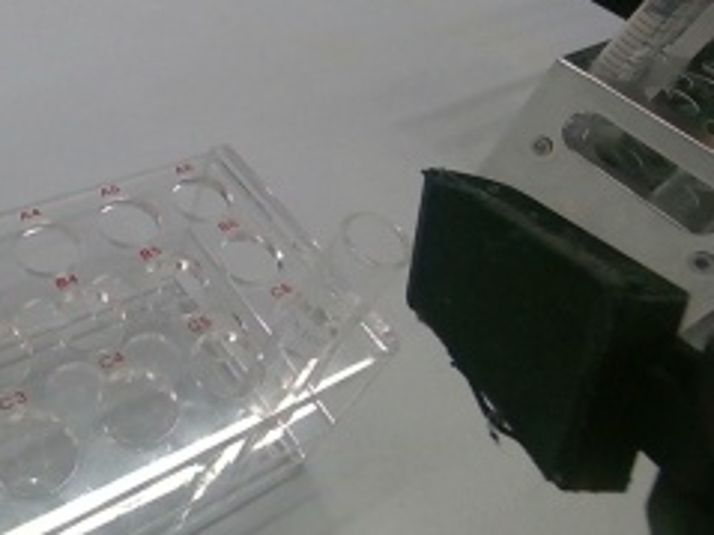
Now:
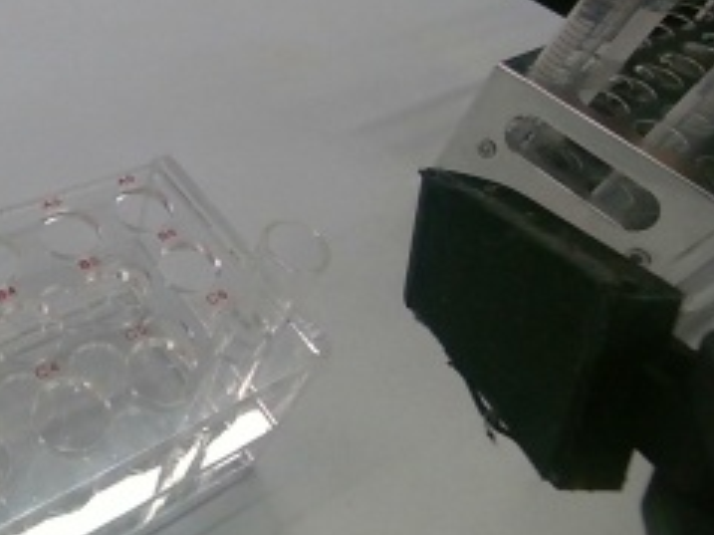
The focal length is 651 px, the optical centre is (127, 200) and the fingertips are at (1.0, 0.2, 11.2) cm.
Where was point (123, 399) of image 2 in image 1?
[184, 391]
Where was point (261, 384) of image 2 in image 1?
[323, 379]
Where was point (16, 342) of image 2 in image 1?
[73, 330]
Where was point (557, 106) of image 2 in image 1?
[621, 103]
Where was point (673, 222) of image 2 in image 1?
out of view
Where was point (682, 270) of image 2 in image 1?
out of view
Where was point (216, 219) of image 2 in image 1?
[278, 211]
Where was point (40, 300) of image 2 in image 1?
[97, 288]
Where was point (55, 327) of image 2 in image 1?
[107, 315]
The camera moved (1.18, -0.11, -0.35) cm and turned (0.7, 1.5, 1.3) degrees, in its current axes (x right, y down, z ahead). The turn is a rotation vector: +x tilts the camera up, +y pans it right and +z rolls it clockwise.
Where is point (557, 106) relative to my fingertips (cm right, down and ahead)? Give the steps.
Same point in image 1: (621, 103)
Lens distortion: small
Corrected for the turn = (621, 103) rotated by (-0.7, -1.5, -1.3) degrees = (592, 102)
Parallax in x = 592 - 557 = 35 px
Pixels from centre = 592 - 127 = 465 px
Depth = (focal length · move right - pixels from centre · move ahead) / parallax = (651 · 1.18 - 465 · (-0.35)) / 35 = (768.18 - (-162.75)) / 35 = 930.93 / 35 = 26.6 cm
Right of the camera = (x - centre x) · depth / focal length = (557 - 127) · 26.6 / 651 = 17.6 cm
Down from the camera = (y - centre y) · depth / focal length = (106 - 200) · 26.6 / 651 = -3.8 cm
Offset = (right, down, depth) - fingertips = (17.6, -3.8, 26.6) - (1.0, 0.2, 11.2) = (16.6, -4.0, 15.4) cm
Is that point where the fingertips would close? no
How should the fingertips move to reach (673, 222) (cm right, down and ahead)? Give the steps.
Same point in image 1: out of view, so can't triangulate
Depth by eye ≈ 23.7 cm
Right of the camera ≈ 20.1 cm
Down from the camera ≈ 0.8 cm
Offset = (right, down, depth) - fingertips = (20.1, 0.8, 23.7) - (1.0, 0.2, 11.2) = (19.1, 0.6, 12.5) cm
Is that point where the fingertips would close? no
